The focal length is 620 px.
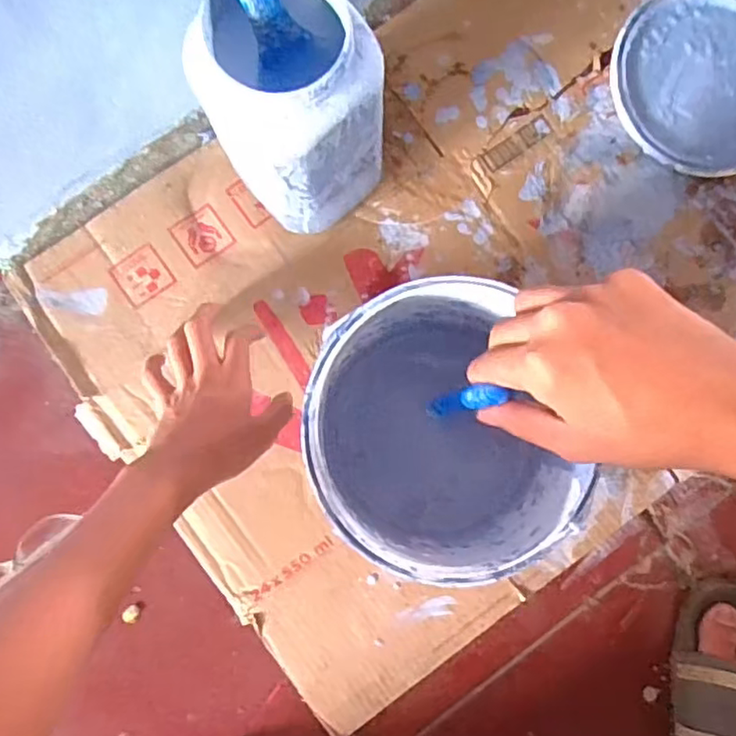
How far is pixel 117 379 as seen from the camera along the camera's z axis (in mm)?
546

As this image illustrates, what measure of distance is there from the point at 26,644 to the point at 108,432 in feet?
0.857

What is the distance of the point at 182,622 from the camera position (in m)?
0.535

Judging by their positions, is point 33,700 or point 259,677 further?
point 259,677

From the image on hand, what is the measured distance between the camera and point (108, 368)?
548mm

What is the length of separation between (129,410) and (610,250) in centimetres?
44.9

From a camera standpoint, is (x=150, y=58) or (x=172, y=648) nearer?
(x=150, y=58)

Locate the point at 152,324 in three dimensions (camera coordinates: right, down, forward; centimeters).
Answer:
(-18.4, -3.6, 55.6)

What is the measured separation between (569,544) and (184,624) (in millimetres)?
342

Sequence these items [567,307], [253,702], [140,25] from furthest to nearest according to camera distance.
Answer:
1. [253,702]
2. [140,25]
3. [567,307]

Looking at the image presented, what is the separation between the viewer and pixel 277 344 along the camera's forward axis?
55.4 centimetres

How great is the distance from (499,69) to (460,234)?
0.162 m

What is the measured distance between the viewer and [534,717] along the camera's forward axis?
0.532 m

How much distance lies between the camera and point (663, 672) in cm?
52.9

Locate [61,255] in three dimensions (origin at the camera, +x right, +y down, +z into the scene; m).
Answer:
(-0.264, -0.097, 0.566)

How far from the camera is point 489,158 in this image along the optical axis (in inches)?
22.39

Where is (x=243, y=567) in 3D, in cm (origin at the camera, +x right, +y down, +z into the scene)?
(-10.5, 17.1, 53.4)

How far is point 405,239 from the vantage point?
56.1 centimetres

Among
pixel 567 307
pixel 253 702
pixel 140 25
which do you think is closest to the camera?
pixel 567 307

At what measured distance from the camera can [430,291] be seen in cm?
38.7

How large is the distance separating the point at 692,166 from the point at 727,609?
396mm

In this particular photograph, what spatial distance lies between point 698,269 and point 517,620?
36.2cm
